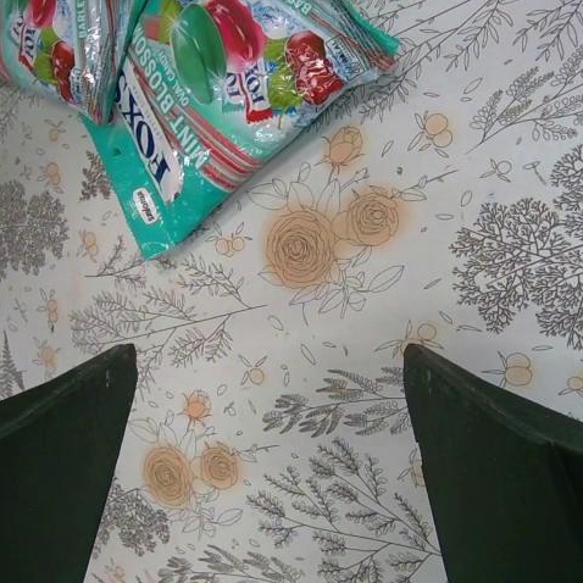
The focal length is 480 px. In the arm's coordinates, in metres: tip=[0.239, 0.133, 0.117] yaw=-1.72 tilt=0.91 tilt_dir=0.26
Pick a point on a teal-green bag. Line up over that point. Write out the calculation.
Teal-green bag: pixel (236, 96)
Spot straight below the gripper: (364, 322)
Gap right in the picture ≈ -0.056 m
Gap up in the picture ≈ 0.111 m
Picture right, in the arm's axes = (cos(yaw), sin(yaw)) = (cos(-1.72), sin(-1.72)) = (-0.149, -0.989)
Picture up, in the arm's axes = (-sin(yaw), cos(yaw)) = (0.989, -0.149)
Move = gap right × picture right + gap up × picture up = -0.056 × (-0.149, -0.989) + 0.111 × (0.989, -0.149) = (0.118, 0.039) m
Target = tip + move = (0.239, 0.133) + (0.118, 0.039) = (0.357, 0.172) m
Distance to move = √(0.118² + 0.039²) = 0.124 m
Lined up before the move (within 0.02 m)? 0.124 ≥ 0.02, so no
